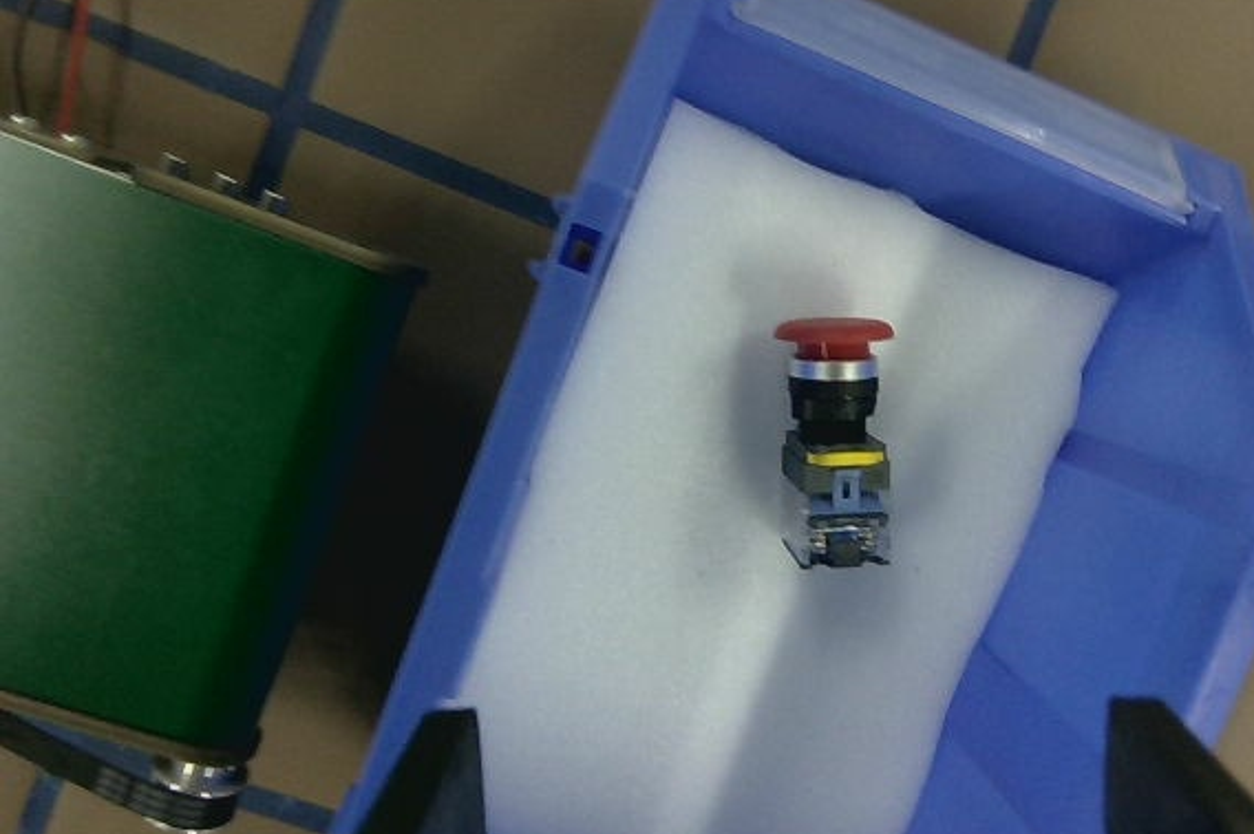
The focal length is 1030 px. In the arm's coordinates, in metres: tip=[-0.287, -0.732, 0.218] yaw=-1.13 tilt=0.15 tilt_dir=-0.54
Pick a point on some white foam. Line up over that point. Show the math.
White foam: pixel (714, 713)
Where the gripper would land: (677, 507)
Offset right in the image ≈ 0.011 m
Offset up in the image ≈ -0.075 m
Image right, in the arm's axes = (cos(yaw), sin(yaw)) = (cos(-1.13), sin(-1.13)) = (0.427, -0.904)
Image up, in the arm's axes = (-sin(yaw), cos(yaw)) = (0.904, 0.427)
Move = offset right · image right + offset up · image up = 0.011 · (0.427, -0.904) + (-0.075) · (0.904, 0.427) = (-0.063, -0.042) m
Target = tip + move = (-0.287, -0.732) + (-0.063, -0.042) = (-0.350, -0.774) m
Distance to move = √((-0.063)² + (-0.042)²) = 0.076 m
Lined up already (within 0.02 m)? 0.076 ≥ 0.02, so no
